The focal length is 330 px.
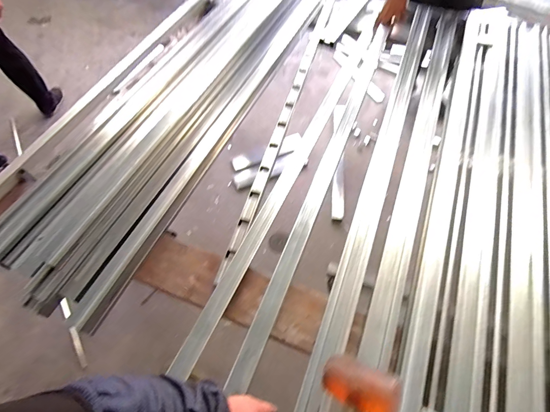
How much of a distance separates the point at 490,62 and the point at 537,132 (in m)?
0.42

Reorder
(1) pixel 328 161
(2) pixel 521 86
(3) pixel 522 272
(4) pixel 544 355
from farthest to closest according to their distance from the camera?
(2) pixel 521 86 > (1) pixel 328 161 > (3) pixel 522 272 > (4) pixel 544 355

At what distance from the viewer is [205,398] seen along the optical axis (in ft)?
1.90

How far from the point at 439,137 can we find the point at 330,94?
0.46 meters

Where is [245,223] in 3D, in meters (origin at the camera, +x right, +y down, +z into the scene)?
(-0.089, 0.053, 1.005)

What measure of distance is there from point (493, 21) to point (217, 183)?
1631 mm

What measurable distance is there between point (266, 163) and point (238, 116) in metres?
0.26

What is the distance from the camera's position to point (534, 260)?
91.0 centimetres

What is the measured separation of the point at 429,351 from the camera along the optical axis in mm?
747

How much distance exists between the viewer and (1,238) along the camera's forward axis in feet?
3.16

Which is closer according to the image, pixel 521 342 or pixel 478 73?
pixel 521 342

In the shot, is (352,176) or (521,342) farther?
(352,176)

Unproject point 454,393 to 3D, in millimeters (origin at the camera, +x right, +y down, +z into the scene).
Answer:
(398, 416, 732)

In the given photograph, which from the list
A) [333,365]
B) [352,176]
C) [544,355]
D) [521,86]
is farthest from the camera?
[352,176]

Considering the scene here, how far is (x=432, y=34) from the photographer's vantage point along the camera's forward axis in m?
1.60

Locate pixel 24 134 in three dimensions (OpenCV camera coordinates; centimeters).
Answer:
(-173.8, -49.6, 229.2)

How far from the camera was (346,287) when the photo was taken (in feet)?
2.84

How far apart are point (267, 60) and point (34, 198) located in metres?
1.05

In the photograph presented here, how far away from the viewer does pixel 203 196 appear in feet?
6.24

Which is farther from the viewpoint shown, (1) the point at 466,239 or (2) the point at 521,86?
(2) the point at 521,86

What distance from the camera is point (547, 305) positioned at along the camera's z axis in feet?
2.74

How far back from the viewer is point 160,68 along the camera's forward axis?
147.7cm

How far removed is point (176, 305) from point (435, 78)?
5.007 feet
